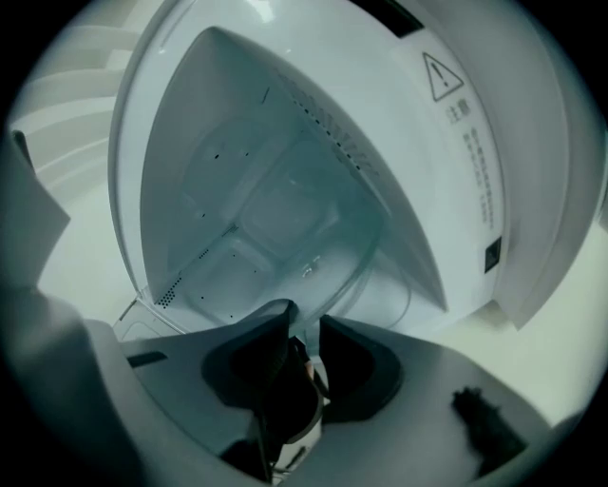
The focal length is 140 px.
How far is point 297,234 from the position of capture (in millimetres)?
340

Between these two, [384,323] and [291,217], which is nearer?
[384,323]

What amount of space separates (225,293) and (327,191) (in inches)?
11.41

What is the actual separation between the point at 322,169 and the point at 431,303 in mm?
265

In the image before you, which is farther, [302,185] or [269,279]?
[269,279]

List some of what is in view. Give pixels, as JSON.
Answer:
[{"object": "plate", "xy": [328, 271]}, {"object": "warning label", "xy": [446, 75]}]

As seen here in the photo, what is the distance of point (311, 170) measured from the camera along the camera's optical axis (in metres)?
0.264

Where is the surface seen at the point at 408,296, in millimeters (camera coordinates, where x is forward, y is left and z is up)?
(94, -82, -42)

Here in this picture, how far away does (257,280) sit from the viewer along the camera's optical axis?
1.104 ft

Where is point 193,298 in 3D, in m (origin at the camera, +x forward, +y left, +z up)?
(0.196, 0.185, -0.093)

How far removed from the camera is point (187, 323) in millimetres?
164

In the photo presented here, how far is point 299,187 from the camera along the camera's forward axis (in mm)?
285

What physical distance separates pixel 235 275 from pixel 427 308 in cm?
33.0

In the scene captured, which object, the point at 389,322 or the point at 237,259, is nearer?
the point at 389,322

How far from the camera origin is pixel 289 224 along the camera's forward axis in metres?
0.333

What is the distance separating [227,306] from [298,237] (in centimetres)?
21.5

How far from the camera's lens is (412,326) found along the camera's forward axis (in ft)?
0.259

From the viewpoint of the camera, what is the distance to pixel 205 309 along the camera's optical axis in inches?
7.99
